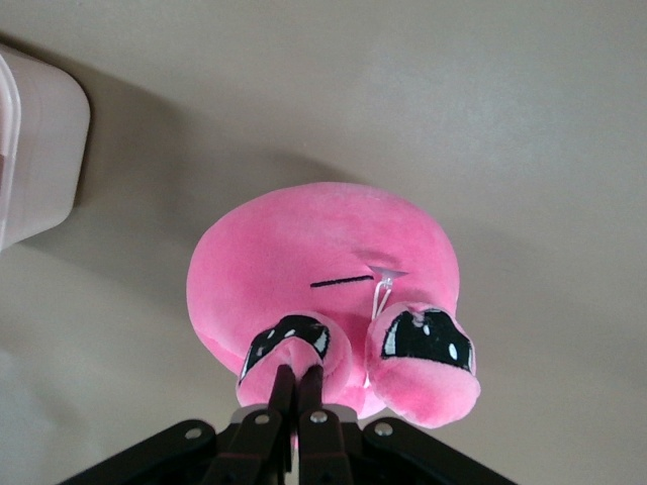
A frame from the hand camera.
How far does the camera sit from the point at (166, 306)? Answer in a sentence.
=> Looking through the camera, the point at (166, 306) is about 21.0 inches away.
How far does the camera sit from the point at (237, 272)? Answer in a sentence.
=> Looking through the camera, the point at (237, 272) is about 9.2 inches away.
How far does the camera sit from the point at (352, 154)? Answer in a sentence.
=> Looking through the camera, the point at (352, 154) is about 17.4 inches away.
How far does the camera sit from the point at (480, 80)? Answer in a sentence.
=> Looking through the camera, the point at (480, 80) is about 15.9 inches away.
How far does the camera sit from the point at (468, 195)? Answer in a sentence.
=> Looking through the camera, the point at (468, 195) is about 17.3 inches away.
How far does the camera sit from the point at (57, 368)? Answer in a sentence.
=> Looking through the camera, the point at (57, 368) is about 23.2 inches away.
